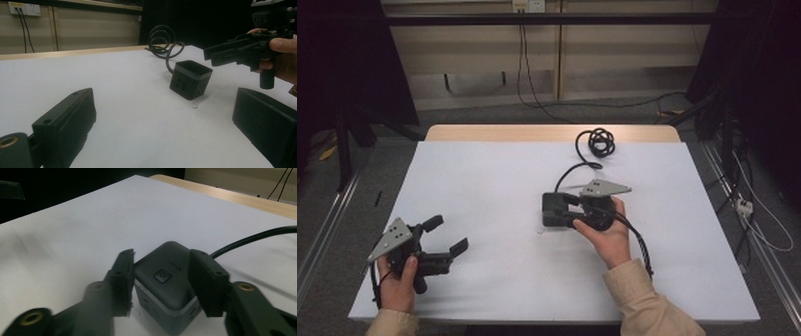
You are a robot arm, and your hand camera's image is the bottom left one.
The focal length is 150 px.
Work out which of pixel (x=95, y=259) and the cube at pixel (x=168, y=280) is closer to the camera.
It's the cube at pixel (x=168, y=280).
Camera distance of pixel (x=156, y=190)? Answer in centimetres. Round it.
Around 41 cm.
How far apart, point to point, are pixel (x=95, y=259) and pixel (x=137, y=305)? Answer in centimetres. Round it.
Estimated: 10 cm.
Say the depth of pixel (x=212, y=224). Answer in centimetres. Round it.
It's roughly 27 cm from the lens.
